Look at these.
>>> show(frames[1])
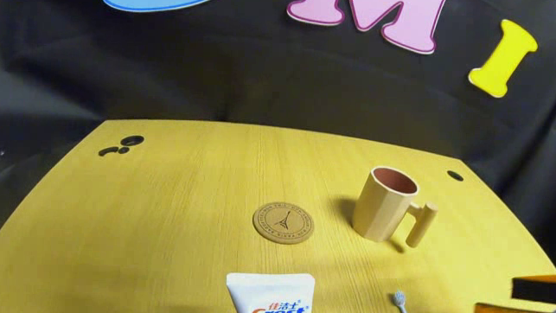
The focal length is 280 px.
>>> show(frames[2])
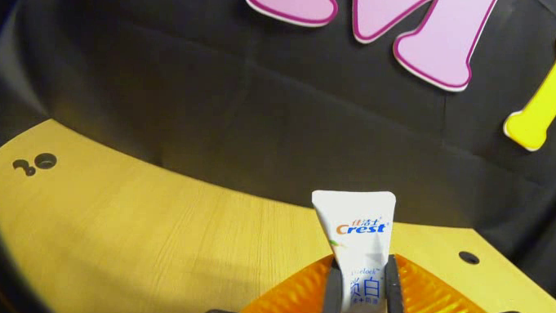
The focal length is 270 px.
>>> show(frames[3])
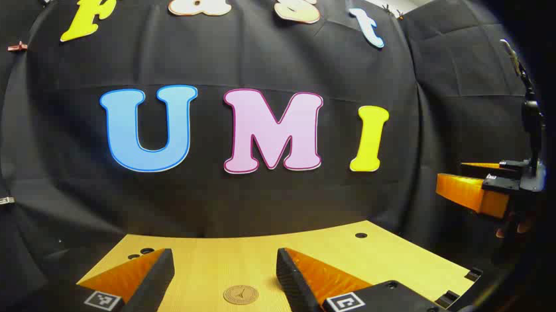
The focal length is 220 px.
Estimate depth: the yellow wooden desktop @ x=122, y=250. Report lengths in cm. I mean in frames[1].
roughly 30.1 centimeters
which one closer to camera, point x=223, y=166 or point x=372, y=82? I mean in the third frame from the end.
point x=223, y=166
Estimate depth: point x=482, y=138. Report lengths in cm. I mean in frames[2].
roughly 36.6 centimeters
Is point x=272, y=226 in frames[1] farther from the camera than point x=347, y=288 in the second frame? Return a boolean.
true
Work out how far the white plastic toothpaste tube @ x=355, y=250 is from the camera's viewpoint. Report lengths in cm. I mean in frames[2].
roughly 11.5 centimeters
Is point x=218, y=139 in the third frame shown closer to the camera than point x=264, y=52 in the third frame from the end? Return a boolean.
false
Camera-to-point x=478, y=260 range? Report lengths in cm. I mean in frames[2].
roughly 40.5 centimeters
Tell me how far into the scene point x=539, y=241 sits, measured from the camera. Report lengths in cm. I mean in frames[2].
roughly 45.4 centimeters
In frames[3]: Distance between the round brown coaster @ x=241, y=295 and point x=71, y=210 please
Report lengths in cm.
roughly 70.0 centimeters
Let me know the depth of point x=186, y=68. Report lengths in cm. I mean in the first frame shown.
roughly 58.9 centimeters
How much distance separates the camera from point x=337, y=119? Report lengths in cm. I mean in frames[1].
roughly 70.6 centimeters
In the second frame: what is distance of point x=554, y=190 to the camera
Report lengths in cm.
roughly 40.9 centimeters
